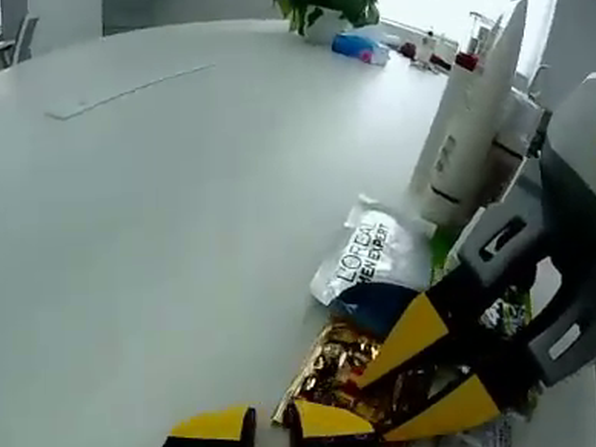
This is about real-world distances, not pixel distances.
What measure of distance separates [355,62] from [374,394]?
81.1 cm

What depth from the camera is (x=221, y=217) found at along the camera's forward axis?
203 millimetres

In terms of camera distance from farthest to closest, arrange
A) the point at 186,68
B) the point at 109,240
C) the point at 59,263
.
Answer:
the point at 186,68 > the point at 109,240 > the point at 59,263

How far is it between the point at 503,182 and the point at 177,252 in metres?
0.23

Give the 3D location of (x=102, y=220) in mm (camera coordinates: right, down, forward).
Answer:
(-124, -4, 180)

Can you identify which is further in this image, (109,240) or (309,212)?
(309,212)

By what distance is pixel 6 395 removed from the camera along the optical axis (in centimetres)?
8.5

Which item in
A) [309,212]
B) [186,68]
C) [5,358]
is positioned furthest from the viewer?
[186,68]

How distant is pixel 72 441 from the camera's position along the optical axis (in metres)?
0.08

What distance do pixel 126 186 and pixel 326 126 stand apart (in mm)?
223

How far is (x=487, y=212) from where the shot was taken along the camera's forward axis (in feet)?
0.42

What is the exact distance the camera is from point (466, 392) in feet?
0.33

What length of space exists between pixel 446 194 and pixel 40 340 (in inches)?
10.32

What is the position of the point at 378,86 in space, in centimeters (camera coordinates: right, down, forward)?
(15.9, -26.5, 57.8)

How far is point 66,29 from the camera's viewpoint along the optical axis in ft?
6.03

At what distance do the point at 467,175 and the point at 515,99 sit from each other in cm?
6.8

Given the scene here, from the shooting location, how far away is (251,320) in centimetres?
15.0

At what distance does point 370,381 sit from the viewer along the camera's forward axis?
12.4cm

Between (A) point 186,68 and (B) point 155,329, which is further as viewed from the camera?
(A) point 186,68

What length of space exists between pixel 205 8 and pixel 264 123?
2.86 meters

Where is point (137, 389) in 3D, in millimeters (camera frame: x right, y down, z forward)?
(-66, 68, 110)

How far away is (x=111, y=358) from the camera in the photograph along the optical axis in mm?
117

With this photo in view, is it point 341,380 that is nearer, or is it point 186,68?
point 341,380
